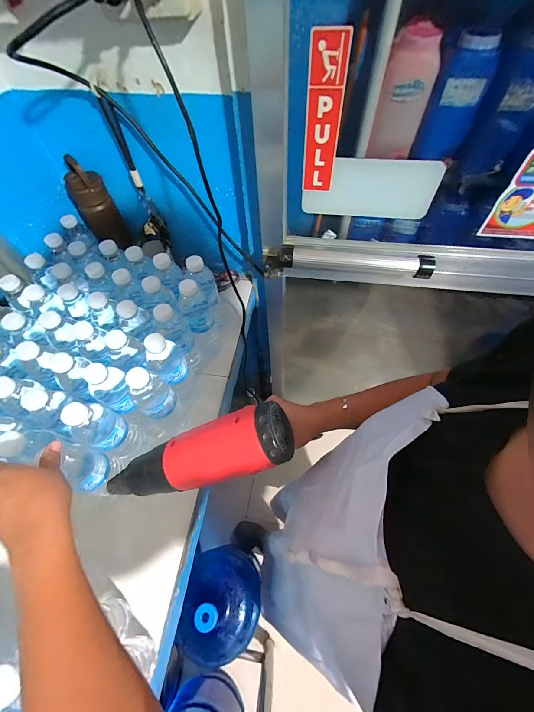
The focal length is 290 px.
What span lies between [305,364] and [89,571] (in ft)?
4.375

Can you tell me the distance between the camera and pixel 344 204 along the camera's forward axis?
53.5 centimetres

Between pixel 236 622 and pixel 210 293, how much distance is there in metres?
0.876

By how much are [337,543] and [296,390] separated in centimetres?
137.2

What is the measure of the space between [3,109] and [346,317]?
1.619m

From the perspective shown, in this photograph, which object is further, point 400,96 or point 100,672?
point 400,96

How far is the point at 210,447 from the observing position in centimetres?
33.0

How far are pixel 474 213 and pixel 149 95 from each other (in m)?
1.455

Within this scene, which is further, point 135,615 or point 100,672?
point 135,615

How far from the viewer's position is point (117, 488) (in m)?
0.398

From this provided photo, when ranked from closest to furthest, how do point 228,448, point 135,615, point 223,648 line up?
point 228,448 < point 135,615 < point 223,648

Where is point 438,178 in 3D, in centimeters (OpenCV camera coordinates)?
(28.6, -29.5, 48.1)

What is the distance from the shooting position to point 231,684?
3.169 feet

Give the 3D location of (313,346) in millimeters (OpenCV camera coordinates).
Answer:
(273, -58, 1704)

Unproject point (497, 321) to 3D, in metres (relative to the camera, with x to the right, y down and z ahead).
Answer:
(1.368, -0.207, 1.711)

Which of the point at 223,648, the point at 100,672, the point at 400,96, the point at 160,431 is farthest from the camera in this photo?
the point at 400,96

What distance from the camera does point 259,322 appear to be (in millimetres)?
956

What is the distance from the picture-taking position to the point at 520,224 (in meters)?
0.519

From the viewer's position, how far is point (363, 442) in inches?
11.94

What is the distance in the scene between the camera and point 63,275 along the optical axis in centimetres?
54.6

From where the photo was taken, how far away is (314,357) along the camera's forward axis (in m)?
1.671

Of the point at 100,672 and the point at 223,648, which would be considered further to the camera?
the point at 223,648

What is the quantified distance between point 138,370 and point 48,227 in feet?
1.414
